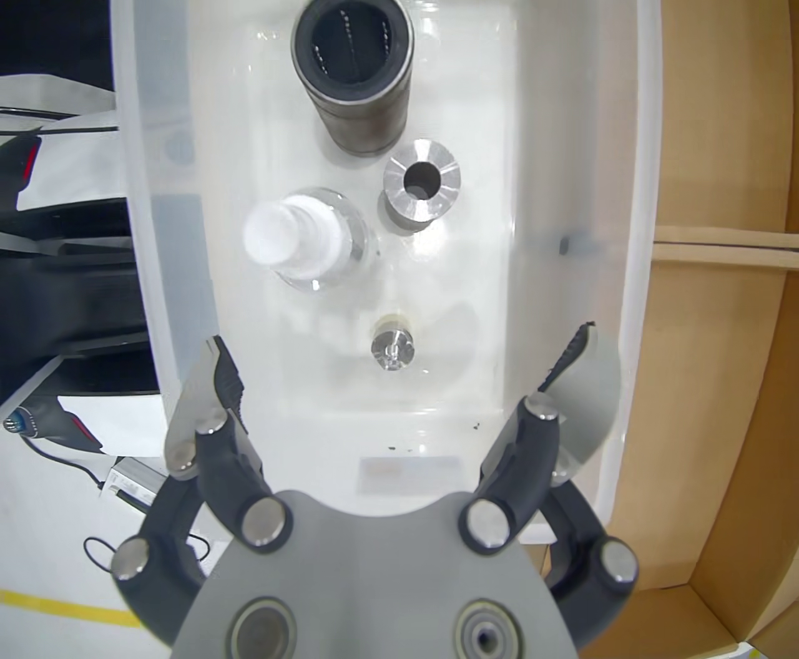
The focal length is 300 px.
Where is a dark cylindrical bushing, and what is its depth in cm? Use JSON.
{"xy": [352, 74], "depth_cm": 15.2}
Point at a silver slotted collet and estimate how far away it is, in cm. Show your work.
Position in the image: (420, 186)
Opposite edges: (386, 202), (457, 164)
Apparent size = sqrt((457 - 386)**2 + (202 - 164)**2) = 81 px
Real size ~ 3.9 cm
Depth = focal length * real size / apparent size = 300 * 3.9 / 81 = 14.4 cm
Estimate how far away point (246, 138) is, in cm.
19.0
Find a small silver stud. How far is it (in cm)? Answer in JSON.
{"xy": [391, 349], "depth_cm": 17.6}
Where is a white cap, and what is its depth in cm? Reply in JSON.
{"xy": [299, 241], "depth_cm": 7.2}
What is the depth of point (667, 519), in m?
0.240
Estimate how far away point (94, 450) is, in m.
0.513
